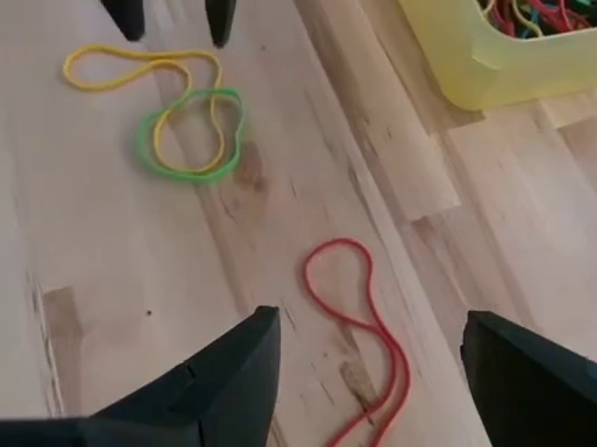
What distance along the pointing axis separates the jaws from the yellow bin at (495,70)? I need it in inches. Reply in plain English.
Along the tool axis, the yellow bin at (495,70) sits beyond the tool tip by 6.1 in.
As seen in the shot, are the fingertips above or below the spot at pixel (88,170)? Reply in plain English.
The fingertips appear below the spot at pixel (88,170) in the shot.
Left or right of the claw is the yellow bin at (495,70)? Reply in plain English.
With the gripper as reference, the yellow bin at (495,70) sits to the right.
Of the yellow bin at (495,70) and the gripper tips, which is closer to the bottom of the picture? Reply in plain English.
The gripper tips are nearer the bottom of the picture than the yellow bin at (495,70).
